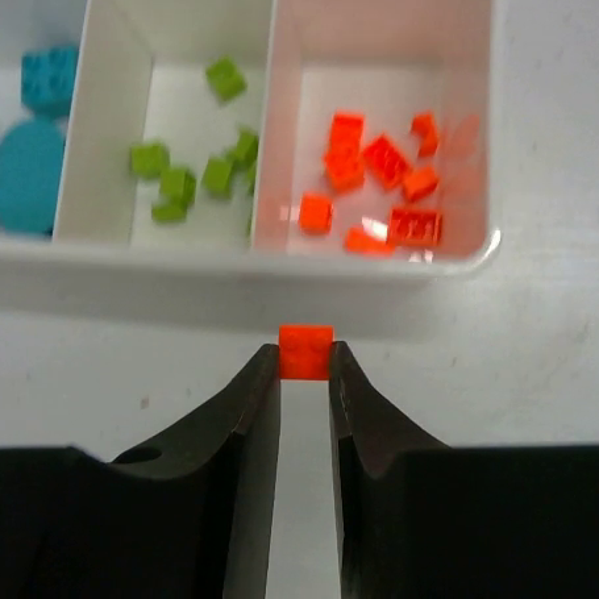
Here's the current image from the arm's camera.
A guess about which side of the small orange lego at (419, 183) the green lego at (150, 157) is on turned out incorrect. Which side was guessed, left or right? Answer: right
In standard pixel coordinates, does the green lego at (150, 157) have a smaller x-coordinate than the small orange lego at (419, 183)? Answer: yes
